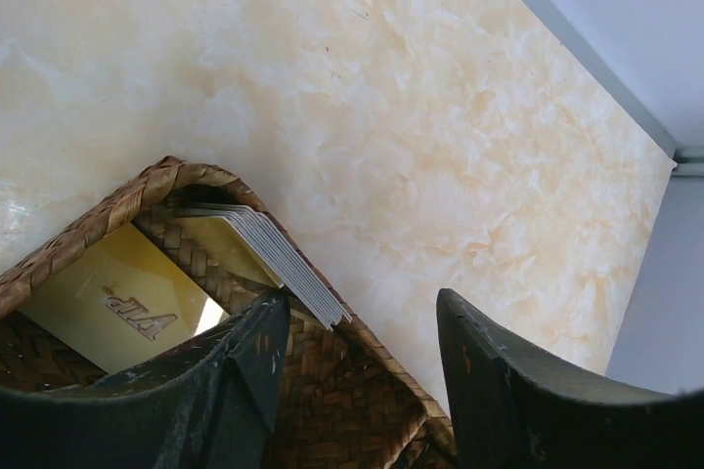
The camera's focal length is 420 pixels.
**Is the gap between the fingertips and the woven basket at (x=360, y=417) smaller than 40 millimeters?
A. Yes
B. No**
B

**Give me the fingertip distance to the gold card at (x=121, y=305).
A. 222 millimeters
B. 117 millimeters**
B

